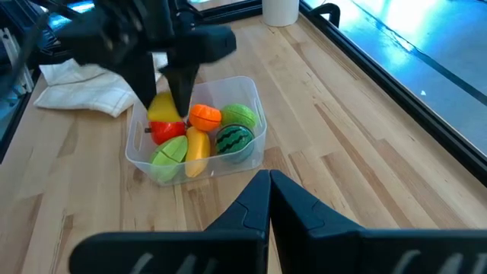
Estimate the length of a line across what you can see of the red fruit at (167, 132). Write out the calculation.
Physical size ~ 5.5 cm
Endpoints: (150, 132), (185, 132)
Size in the image = 185 - 150 = 35 px
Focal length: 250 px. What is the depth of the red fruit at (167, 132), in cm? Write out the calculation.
Depth = focal length * physical size / size in the image = 250 * 5.5 / 35 = 39.3 cm
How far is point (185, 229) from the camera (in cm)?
33.9
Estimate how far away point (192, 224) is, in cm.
34.3
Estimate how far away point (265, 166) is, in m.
0.392
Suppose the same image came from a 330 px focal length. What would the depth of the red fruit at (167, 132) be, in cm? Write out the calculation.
Depth = focal length * physical size / size in the image = 330 * 5.5 / 35 = 51.9 cm
